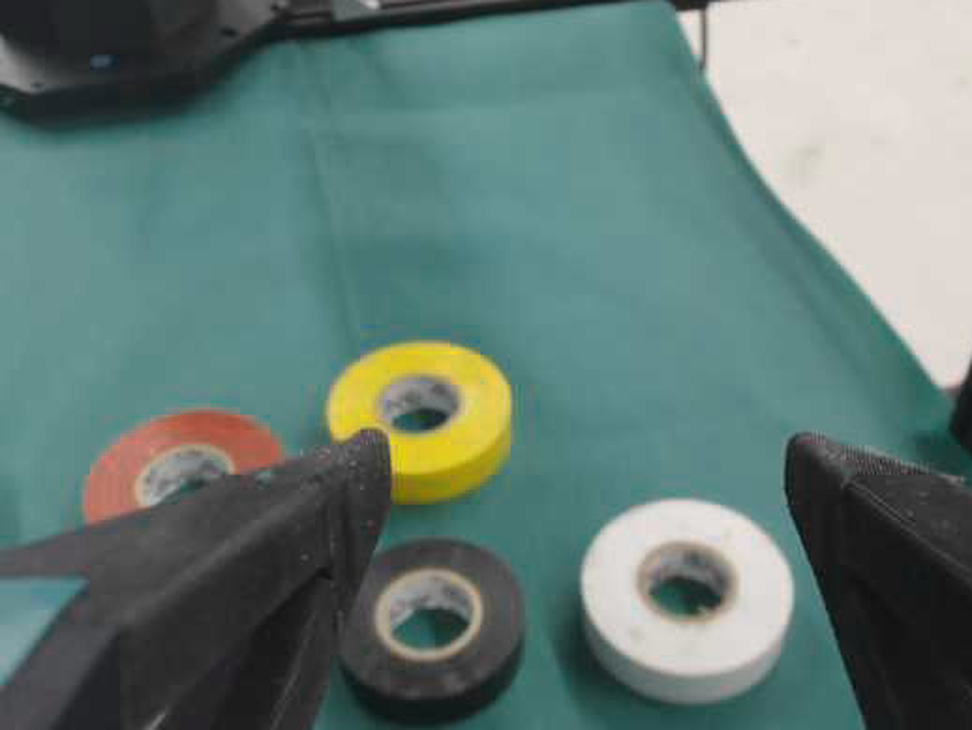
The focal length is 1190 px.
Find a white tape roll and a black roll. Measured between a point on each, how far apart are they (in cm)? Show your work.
White tape roll: pixel (706, 657), depth: about 40.3 cm
Black roll: pixel (406, 685), depth: about 39.3 cm
Offset in the image plane: about 10.0 cm
Depth offset = 40.3 - 39.3 = 1.0 cm
Total distance = sqrt(offset in the image plane^2 + depth offset^2) = sqrt(10.0^2 + 1.0^2) = 10.0 cm
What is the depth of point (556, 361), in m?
0.532
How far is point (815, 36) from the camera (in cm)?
265.1
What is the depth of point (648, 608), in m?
0.416
